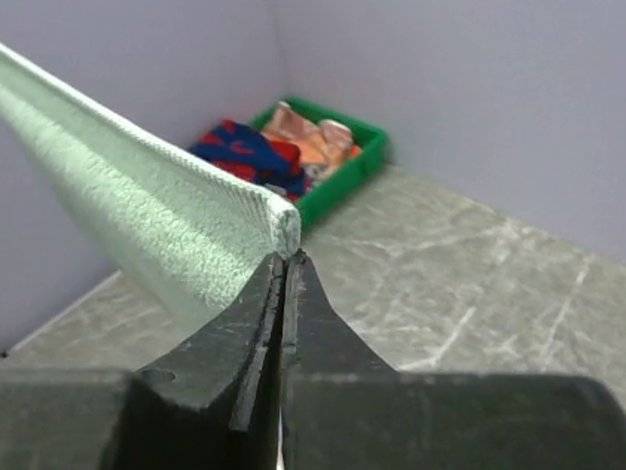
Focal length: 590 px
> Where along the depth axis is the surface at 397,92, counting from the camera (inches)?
Maybe 34.6 in.
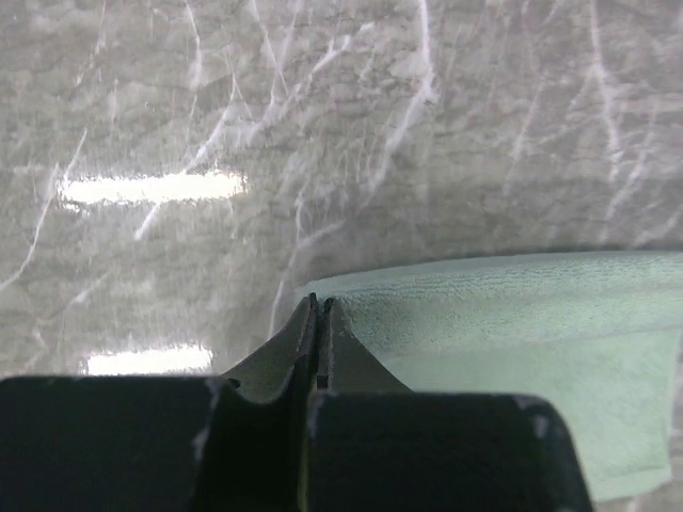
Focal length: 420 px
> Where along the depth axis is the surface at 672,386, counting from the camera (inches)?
Maybe 11.2 in.
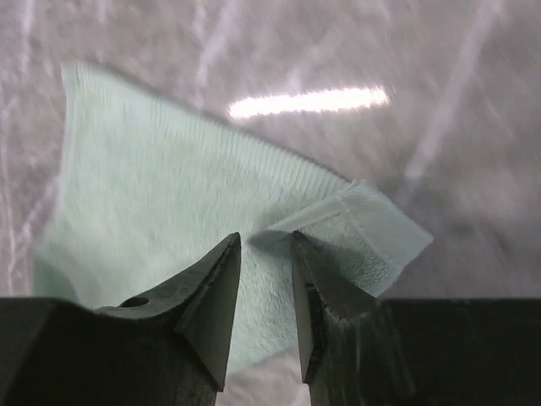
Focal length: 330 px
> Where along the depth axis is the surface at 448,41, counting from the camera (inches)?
Maybe 4.4 in.
